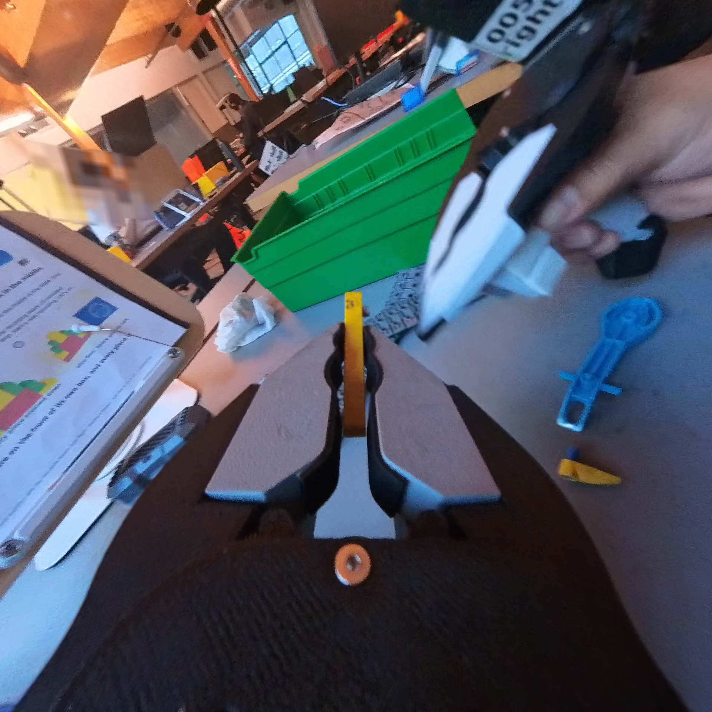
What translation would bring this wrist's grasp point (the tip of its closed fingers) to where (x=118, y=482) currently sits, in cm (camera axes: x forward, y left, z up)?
(12.0, 21.6, -13.0)

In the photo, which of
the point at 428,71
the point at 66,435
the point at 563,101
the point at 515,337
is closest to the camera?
the point at 563,101

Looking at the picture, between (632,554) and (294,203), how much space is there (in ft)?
1.78

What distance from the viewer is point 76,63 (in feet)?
13.81

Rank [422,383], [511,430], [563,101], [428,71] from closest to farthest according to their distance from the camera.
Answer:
[422,383]
[563,101]
[511,430]
[428,71]

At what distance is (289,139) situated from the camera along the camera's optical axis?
291.2 centimetres

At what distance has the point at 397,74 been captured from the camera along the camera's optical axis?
31.39 inches

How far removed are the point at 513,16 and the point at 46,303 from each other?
43.1 cm

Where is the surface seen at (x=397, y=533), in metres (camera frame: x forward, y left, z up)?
(0.155, -0.022, -0.092)

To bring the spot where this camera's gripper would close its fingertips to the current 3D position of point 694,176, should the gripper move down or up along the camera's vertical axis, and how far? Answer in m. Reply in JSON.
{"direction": "up", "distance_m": 0.069}

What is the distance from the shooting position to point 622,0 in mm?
119

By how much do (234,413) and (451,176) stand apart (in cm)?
27.6

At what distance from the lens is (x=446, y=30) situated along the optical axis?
0.15 metres

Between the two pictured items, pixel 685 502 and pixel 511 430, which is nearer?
pixel 685 502

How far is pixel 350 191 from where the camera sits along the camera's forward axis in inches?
18.40

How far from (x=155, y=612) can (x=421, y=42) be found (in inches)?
45.06

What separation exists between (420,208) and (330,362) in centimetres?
24.3

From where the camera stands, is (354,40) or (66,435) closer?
(66,435)

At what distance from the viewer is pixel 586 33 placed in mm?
126

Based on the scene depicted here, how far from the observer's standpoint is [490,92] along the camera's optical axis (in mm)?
443

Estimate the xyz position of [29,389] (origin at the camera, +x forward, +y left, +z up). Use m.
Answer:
(0.271, 0.296, -0.031)

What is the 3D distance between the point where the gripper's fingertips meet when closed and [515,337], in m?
0.14

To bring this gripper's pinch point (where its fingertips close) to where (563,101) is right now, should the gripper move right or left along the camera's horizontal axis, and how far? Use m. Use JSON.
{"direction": "right", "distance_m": 0.088}

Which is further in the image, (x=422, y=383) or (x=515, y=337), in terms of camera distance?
(x=515, y=337)

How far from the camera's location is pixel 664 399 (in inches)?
6.07

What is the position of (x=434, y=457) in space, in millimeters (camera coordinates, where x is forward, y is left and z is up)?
(72, -19, -24)

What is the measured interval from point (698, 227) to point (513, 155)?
175mm
